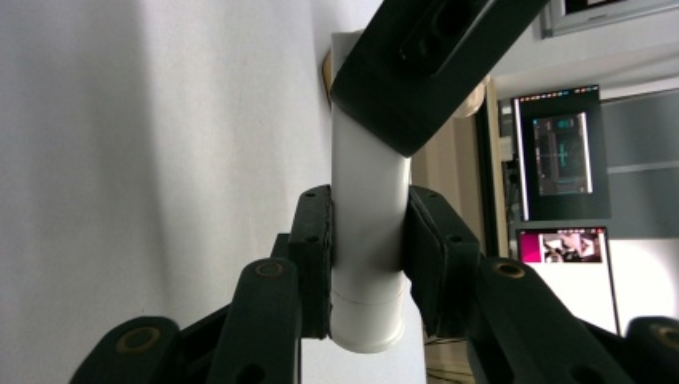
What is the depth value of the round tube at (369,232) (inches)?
3.4 in
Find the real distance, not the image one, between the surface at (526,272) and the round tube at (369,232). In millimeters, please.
35 mm
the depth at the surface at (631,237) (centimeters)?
201.2 cm
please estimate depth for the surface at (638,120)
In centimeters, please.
198.2 cm
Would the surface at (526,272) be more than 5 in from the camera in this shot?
no
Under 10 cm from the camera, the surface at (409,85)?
yes
